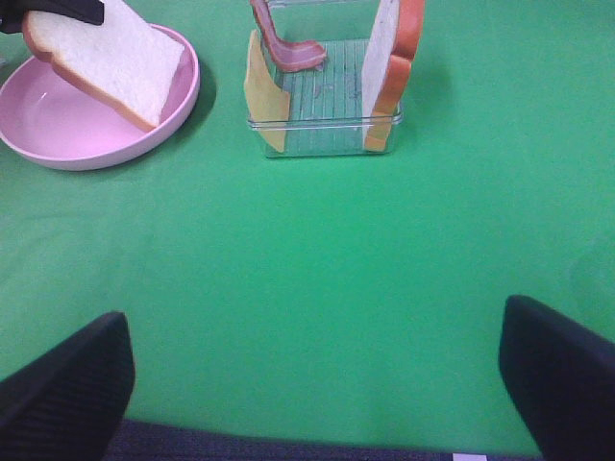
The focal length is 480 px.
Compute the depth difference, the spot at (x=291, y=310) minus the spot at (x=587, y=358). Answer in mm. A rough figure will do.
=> Approx. 269 millimeters.
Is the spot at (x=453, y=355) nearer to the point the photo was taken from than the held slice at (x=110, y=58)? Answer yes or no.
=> Yes.
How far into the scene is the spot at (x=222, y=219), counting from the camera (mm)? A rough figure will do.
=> Approx. 408 millimeters.
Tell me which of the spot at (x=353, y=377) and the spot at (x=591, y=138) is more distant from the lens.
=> The spot at (x=591, y=138).
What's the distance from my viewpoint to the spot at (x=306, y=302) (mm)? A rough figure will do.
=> Approx. 359 millimeters.
